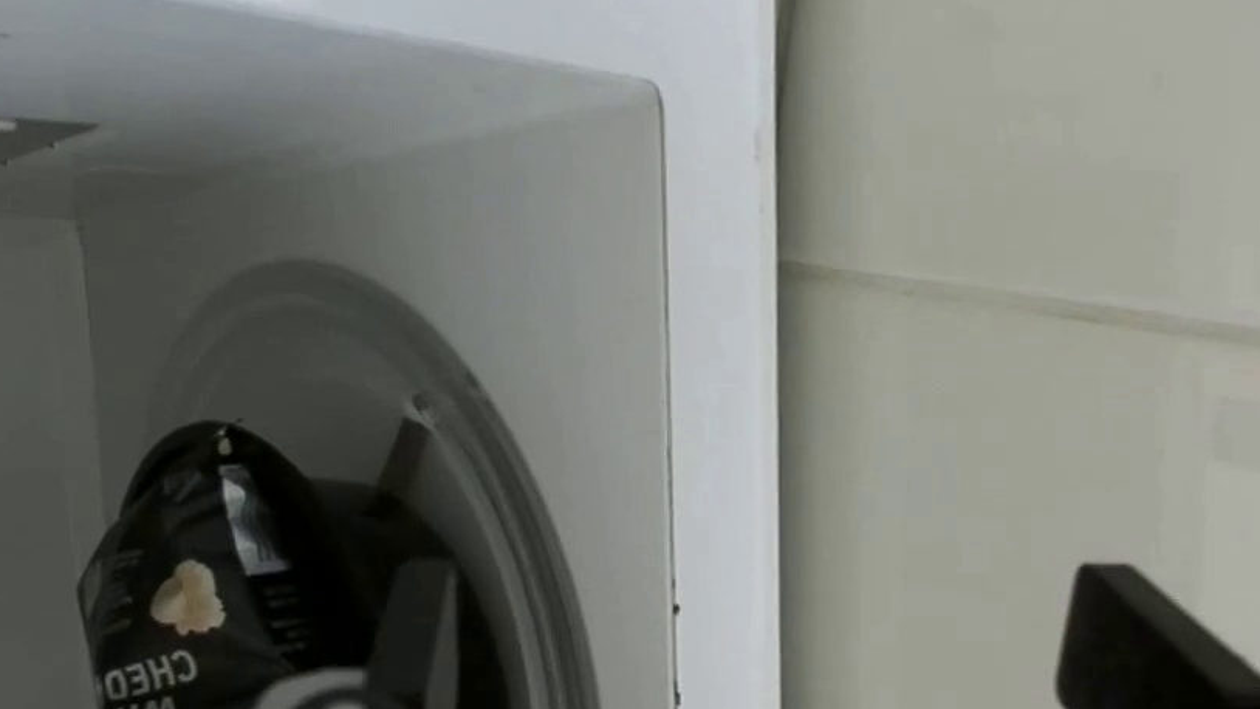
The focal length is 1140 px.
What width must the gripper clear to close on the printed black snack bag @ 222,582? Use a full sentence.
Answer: The true width of the printed black snack bag @ 222,582 is 7.2 cm.
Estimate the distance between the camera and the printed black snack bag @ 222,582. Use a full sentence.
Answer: The depth of the printed black snack bag @ 222,582 is 30.4 cm.
